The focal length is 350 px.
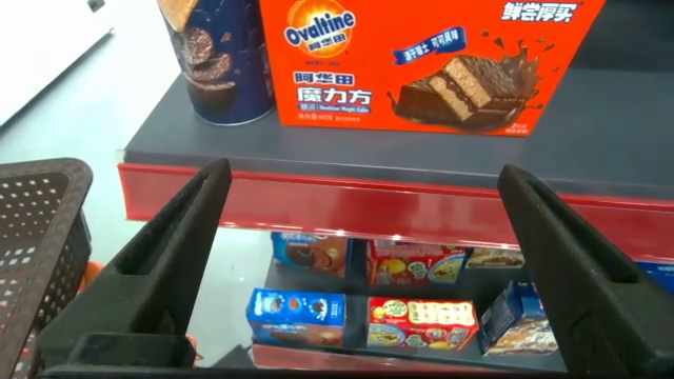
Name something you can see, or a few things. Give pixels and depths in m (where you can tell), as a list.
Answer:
- orange wafer box (422, 63): 0.208 m
- dark blue chip can (216, 58): 0.216 m
- black mesh basket (38, 253)

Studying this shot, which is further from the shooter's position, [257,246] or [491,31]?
[257,246]

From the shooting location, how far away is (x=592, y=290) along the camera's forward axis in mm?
79

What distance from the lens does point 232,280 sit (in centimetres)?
111.0

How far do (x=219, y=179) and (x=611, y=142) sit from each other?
0.865 feet

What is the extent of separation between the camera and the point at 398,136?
0.801 feet

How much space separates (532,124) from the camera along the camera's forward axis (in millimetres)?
235

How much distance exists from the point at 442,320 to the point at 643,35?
39.0 centimetres

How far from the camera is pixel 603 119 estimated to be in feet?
0.839

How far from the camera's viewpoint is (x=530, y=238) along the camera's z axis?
10.8 cm

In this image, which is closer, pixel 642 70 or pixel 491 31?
pixel 491 31

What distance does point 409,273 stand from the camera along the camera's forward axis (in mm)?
574

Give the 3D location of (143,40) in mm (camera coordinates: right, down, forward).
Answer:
(-1144, -909, 2043)

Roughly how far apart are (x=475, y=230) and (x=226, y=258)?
105.4cm

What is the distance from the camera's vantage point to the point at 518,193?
0.376 feet

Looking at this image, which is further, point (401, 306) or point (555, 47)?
point (401, 306)

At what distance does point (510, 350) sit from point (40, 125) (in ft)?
6.747

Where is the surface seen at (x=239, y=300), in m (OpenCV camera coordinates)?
(-0.300, 0.331, 1.071)
